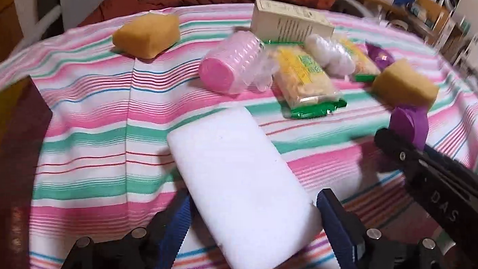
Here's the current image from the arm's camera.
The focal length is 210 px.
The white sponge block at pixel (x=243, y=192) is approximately 5 centimetres in width.
